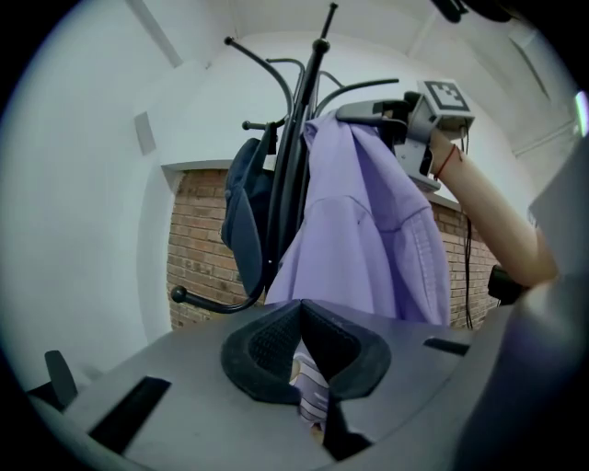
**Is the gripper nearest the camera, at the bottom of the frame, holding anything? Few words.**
nothing clearly visible

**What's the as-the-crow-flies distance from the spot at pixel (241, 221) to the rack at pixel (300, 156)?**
That's roughly 0.131 m.

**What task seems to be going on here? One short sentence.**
Someone seems to be hanging a lavender garment on a coat rack or taking it off, using hand-held grippers.

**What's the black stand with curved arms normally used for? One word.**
Hanging

